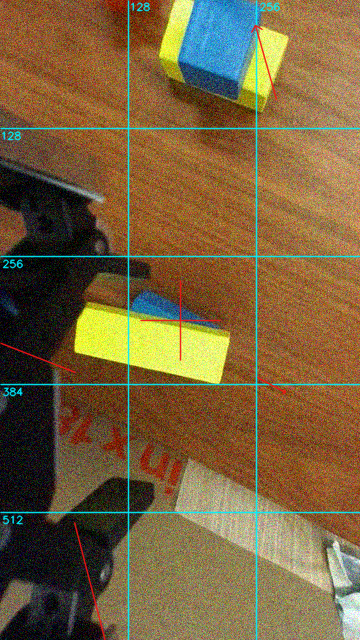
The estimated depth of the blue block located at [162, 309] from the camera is 22.1 centimetres.
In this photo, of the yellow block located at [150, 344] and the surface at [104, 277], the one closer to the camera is the yellow block located at [150, 344].
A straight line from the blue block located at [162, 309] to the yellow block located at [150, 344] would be 2.9 centimetres long.
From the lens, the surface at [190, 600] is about 20.8 centimetres away.
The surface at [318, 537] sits 27.8 centimetres from the camera.
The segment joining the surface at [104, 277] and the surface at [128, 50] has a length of 13.4 centimetres.
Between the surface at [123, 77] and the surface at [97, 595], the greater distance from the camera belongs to the surface at [123, 77].
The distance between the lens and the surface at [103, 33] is 21.3 centimetres.
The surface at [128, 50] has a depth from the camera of 21.3 centimetres.
